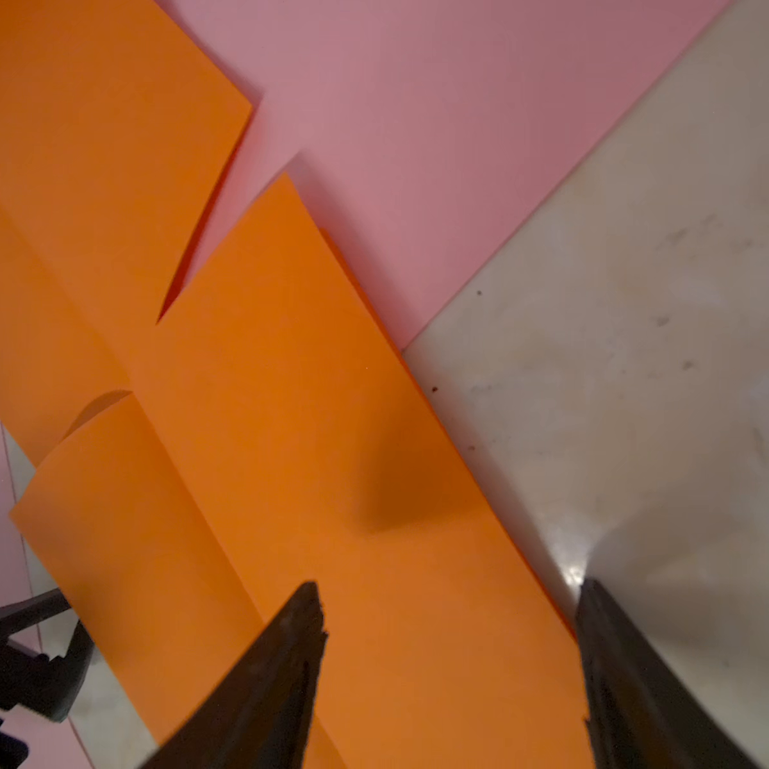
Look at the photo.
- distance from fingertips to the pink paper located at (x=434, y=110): 3.9 in
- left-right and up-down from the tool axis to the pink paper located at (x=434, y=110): left 0.1 in; up 3.6 in
